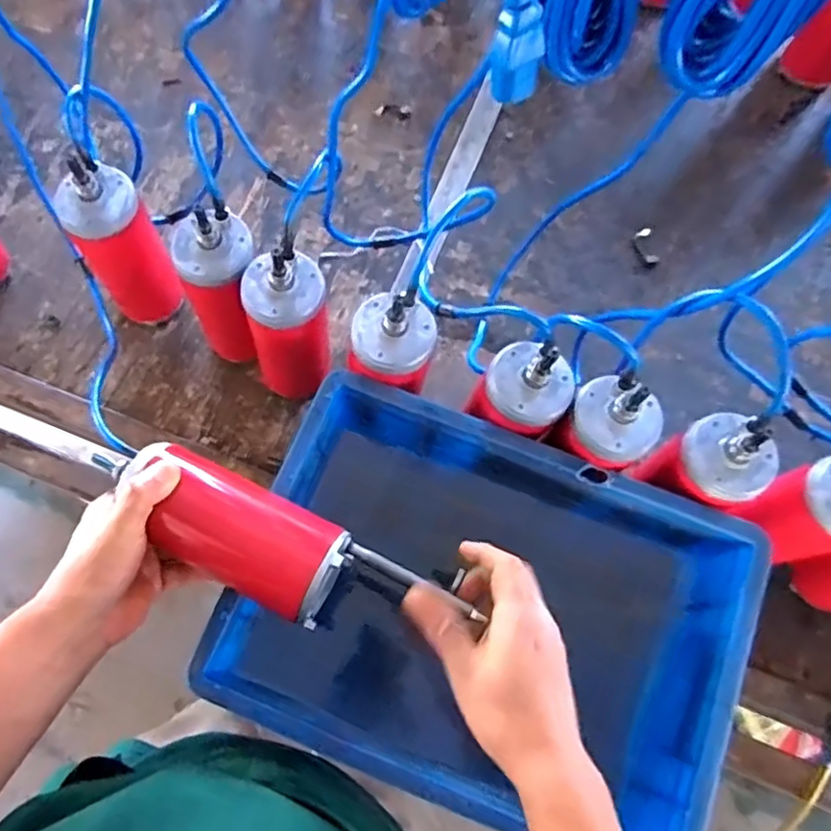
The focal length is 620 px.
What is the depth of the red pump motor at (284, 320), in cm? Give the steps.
Edge pixels: (271, 250), (309, 398)
True size ≈ 15.1 cm
Size in pixels = √((309 - 271)² + (398 - 250)²) = 153 px
Depth = focal length · true size / size in pixels = 620 · 15.1 / 153 = 61.2 cm
